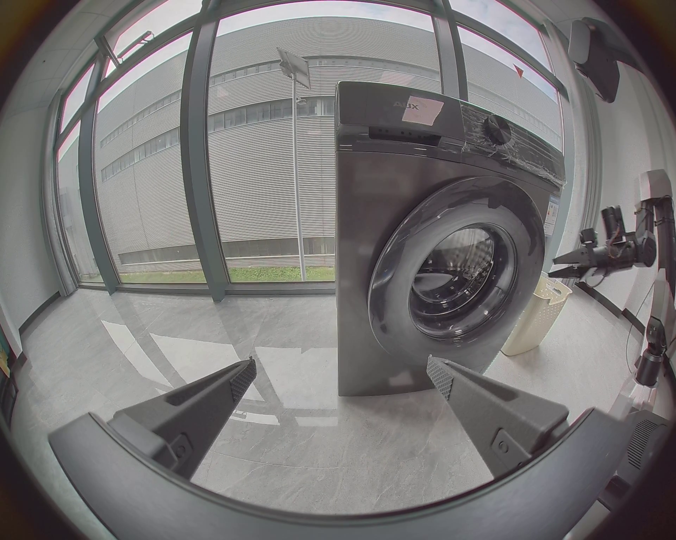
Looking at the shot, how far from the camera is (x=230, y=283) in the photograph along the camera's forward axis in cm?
119.3

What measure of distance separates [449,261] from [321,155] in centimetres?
85.9

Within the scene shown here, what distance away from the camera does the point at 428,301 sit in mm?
469

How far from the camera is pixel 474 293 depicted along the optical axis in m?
0.47

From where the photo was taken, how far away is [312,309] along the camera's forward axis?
3.401 feet

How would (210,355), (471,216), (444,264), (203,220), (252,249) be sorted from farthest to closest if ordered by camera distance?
(252,249)
(203,220)
(210,355)
(444,264)
(471,216)

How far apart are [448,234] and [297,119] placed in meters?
0.99

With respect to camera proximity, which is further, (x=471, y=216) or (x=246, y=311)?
(x=246, y=311)

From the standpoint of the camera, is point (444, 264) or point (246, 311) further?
point (246, 311)

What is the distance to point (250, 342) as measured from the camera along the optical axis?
2.598 feet

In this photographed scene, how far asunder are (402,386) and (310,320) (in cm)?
57.1

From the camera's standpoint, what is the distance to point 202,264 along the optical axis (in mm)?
964

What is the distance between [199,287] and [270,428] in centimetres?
114.5

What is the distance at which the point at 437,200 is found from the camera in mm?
282

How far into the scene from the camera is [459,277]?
433 millimetres

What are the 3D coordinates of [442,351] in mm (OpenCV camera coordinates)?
(299, 238, 463)

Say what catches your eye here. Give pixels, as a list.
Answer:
- machine (436, 245)
- white wall (626, 176)
- basket (537, 319)

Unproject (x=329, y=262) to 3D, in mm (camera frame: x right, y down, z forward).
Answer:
(-67, -50, 1174)
